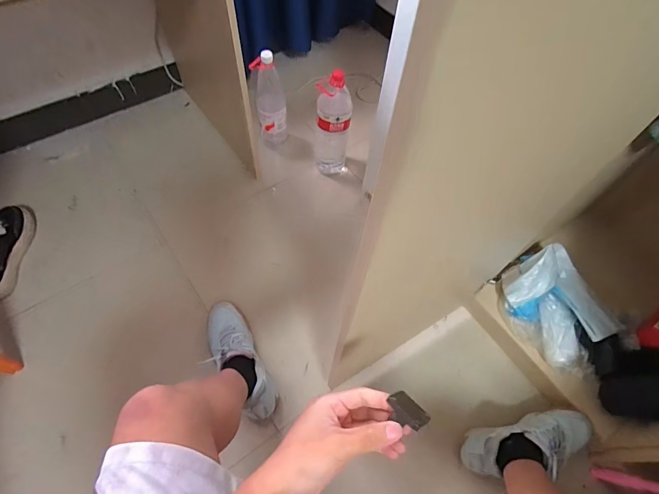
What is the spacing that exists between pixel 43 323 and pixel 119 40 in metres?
0.897

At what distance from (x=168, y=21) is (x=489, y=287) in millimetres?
1291

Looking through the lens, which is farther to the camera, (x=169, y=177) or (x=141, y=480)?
(x=169, y=177)

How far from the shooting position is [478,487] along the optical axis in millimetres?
765

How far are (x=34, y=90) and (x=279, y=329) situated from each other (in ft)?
3.475

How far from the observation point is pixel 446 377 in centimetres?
89.4

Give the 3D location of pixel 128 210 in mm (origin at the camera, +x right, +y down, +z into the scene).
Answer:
(-609, -109, 1135)

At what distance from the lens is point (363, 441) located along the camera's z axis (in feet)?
1.060

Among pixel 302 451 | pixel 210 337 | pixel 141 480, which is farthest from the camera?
pixel 210 337

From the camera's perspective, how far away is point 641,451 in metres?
0.689

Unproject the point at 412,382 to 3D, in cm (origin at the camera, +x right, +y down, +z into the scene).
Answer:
(19.7, 32.0, 88.8)

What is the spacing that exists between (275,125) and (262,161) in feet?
0.399

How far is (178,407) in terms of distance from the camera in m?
0.414

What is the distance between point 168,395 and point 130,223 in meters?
0.856

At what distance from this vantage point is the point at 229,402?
585mm

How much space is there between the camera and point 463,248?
0.883 meters

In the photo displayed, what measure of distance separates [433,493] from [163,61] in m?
1.500

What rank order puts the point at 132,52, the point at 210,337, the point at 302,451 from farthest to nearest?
the point at 132,52 > the point at 210,337 > the point at 302,451

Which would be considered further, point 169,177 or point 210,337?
point 169,177

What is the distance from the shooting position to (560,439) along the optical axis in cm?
75.3

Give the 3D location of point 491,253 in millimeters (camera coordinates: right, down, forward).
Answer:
(383, 15, 888)

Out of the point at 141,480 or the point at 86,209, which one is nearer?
the point at 141,480

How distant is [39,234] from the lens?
40.76 inches
